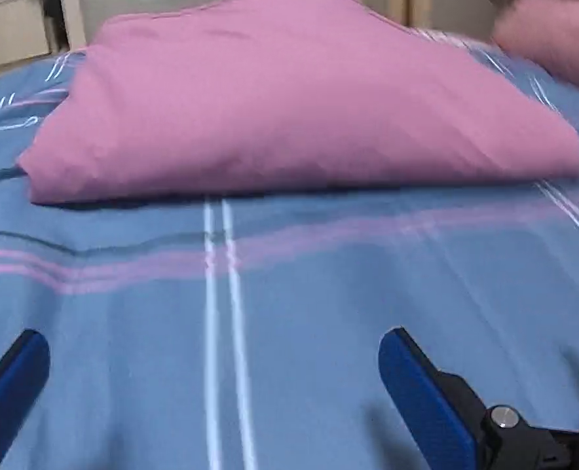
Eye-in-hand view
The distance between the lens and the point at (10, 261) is 20.9cm.
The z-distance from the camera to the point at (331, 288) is 22.5cm.
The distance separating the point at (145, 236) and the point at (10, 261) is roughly 9.4cm.
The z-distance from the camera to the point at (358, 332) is 19.9cm.
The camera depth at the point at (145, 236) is 26.0cm.
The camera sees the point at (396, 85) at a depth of 33.7cm.
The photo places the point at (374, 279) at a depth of 23.3cm.
